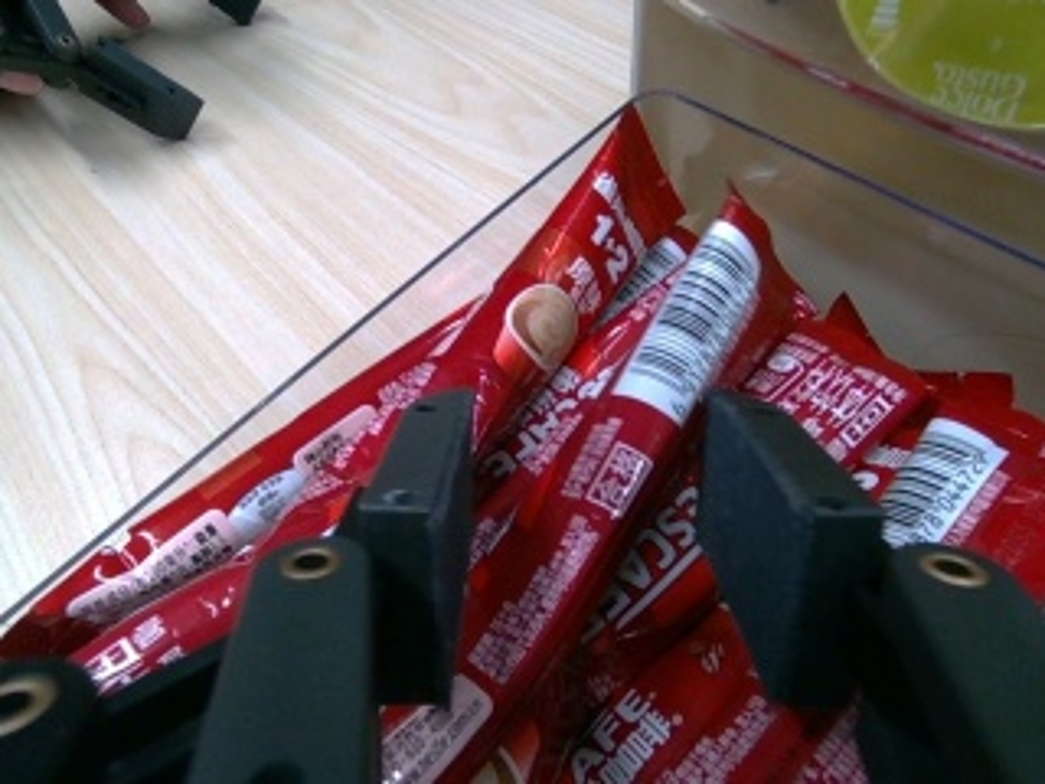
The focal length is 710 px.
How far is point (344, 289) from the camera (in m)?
0.233
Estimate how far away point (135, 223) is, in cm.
26.1
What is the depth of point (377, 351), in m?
0.216
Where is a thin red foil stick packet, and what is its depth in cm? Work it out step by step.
Pixel: (540, 579)
Opposite edges: (550, 479), (633, 532)
Span in the image = √((633 − 550)² + (532 − 479)²) = 98 px
Physical span ≈ 1.4 cm
Depth = focal length × physical span / span in the image = 710 × 1.4 / 98 = 10.1 cm
